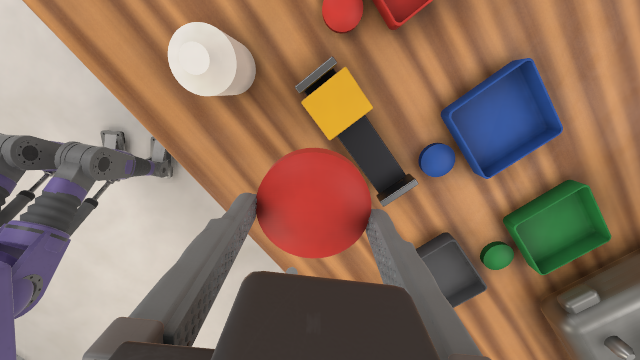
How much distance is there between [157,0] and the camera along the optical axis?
30.9 cm

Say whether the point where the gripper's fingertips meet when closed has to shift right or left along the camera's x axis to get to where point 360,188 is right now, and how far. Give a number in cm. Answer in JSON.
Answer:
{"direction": "right", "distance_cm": 2.8}

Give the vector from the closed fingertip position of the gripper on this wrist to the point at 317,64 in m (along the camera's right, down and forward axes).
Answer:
(0.001, -0.168, 0.166)

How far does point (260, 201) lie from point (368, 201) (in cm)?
6.5

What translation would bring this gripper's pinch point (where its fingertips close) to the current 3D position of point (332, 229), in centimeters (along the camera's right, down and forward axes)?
(1.2, 0.9, -1.0)

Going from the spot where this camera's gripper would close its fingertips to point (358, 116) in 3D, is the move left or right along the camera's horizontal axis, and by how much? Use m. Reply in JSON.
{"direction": "right", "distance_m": 0.048}

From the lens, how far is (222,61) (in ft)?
0.808

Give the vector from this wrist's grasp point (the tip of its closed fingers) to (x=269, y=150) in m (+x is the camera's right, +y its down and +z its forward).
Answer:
(-0.067, -0.063, 0.201)

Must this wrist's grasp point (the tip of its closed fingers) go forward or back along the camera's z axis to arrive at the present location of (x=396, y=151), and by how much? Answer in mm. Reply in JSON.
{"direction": "forward", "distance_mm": 203}

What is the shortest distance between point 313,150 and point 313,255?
67 millimetres

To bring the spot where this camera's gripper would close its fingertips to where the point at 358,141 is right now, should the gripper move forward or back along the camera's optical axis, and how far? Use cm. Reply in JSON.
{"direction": "forward", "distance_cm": 17.5}

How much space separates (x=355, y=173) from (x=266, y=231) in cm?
6.6

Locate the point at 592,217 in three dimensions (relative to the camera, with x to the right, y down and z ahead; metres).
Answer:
(0.411, 0.057, 0.394)

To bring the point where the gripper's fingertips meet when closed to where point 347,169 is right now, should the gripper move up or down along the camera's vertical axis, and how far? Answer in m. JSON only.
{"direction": "up", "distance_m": 0.027}

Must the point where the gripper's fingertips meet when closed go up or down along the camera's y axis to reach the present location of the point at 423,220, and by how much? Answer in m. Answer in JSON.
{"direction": "down", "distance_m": 0.042}

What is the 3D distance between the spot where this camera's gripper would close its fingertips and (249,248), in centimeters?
122.4

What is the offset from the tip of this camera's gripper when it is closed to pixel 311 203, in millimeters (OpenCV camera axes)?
(0, -7, -15)

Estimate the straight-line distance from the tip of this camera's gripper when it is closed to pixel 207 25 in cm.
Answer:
20.7

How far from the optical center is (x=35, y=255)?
0.593 metres

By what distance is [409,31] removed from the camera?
32.2 centimetres
